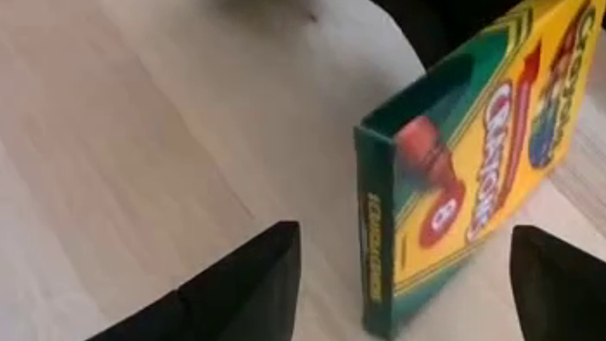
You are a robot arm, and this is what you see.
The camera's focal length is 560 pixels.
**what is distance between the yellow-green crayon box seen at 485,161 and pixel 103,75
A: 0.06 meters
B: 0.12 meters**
B

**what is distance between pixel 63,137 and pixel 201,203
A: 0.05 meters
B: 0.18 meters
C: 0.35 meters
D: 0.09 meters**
A

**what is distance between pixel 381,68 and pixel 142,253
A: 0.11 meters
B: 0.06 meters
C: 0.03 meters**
A

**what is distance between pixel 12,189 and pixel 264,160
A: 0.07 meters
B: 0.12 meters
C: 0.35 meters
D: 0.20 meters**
A

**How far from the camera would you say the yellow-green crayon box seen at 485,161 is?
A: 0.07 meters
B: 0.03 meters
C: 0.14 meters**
C

